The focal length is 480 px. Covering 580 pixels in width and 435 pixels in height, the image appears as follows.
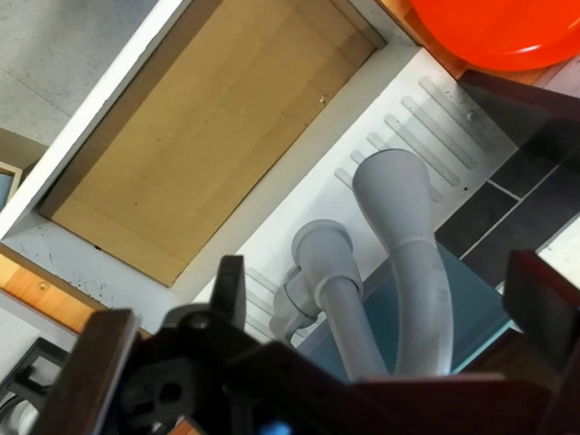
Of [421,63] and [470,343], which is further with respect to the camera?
[421,63]

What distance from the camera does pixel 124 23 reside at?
84.6cm

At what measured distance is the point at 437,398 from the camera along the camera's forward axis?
9.0 centimetres

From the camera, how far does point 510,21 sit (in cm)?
33.5

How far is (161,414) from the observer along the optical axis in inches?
4.49

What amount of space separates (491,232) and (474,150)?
7.0cm

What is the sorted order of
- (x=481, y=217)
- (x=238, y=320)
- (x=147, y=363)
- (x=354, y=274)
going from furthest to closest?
1. (x=481, y=217)
2. (x=354, y=274)
3. (x=238, y=320)
4. (x=147, y=363)

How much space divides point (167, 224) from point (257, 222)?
0.400 feet

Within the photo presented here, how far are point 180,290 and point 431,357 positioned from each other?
0.334 meters

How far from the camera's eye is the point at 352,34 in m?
0.433

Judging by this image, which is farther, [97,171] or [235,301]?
[97,171]

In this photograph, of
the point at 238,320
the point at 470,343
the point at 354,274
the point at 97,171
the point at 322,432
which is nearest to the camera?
the point at 322,432

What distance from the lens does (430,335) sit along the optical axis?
179mm

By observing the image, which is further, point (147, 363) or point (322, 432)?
point (147, 363)

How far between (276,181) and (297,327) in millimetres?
140

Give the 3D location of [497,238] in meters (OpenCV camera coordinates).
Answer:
(0.150, 0.015, 0.346)

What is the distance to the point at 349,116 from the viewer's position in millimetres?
380

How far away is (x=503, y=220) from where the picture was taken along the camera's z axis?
1.150 feet

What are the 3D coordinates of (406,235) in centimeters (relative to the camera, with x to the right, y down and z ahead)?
(4.9, 0.8, 20.4)

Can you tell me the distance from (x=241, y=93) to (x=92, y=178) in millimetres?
158

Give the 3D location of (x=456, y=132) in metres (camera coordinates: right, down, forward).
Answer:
(0.130, -0.066, 0.373)

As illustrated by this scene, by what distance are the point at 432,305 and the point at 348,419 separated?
4.71 inches

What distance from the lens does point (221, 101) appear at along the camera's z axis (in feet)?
1.441
